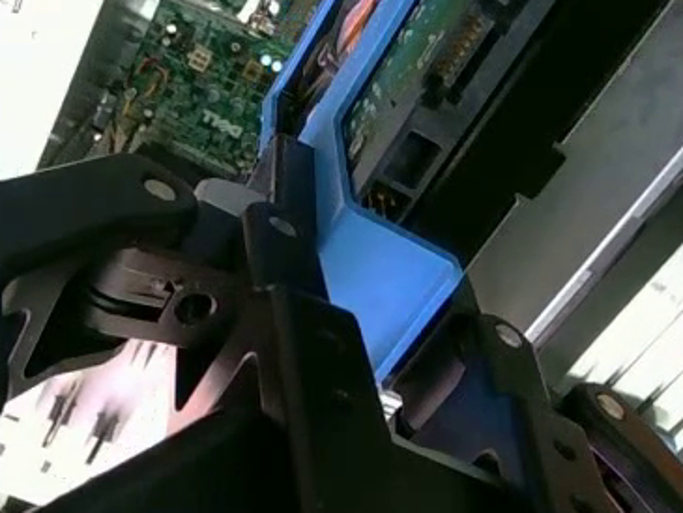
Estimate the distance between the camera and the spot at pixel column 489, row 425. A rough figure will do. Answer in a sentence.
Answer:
Measured from the camera, the spot at pixel column 489, row 425 is 11 cm away.
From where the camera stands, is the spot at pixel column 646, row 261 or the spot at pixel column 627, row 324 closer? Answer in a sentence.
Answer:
Of the two, the spot at pixel column 646, row 261 and the spot at pixel column 627, row 324, the one nearest the camera is the spot at pixel column 646, row 261.
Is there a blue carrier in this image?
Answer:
Yep.
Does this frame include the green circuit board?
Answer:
Yep.
